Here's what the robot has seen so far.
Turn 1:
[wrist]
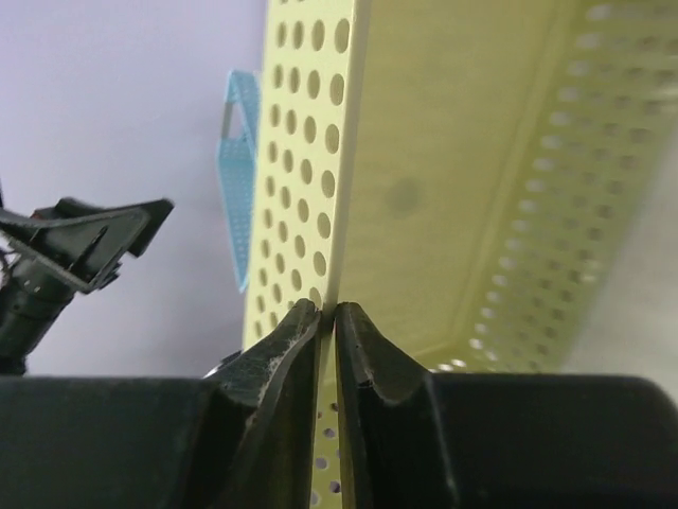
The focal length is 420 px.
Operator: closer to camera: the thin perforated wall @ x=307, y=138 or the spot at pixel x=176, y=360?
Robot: The thin perforated wall @ x=307, y=138.
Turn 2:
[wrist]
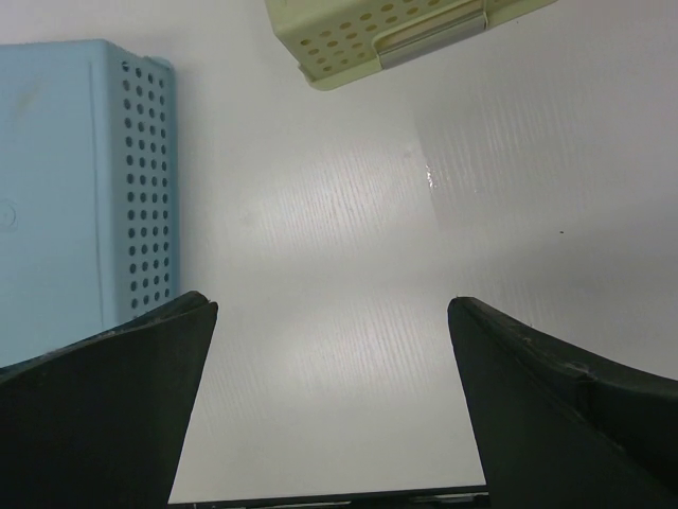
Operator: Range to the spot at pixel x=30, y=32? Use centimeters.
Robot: 42.9cm.
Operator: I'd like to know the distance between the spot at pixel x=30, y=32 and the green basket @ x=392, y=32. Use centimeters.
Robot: 39.1cm.
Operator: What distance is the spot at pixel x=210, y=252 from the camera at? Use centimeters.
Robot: 39.0cm.
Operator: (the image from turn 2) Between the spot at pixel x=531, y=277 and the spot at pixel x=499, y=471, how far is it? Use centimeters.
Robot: 23.6cm.
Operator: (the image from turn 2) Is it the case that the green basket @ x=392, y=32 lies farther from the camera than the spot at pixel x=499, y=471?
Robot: Yes.
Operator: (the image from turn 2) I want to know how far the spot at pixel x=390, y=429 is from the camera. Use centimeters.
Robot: 35.5cm.
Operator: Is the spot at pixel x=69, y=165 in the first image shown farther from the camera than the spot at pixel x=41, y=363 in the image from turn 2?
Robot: Yes.
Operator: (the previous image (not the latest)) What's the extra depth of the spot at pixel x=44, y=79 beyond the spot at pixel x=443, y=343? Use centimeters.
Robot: 37.1cm.
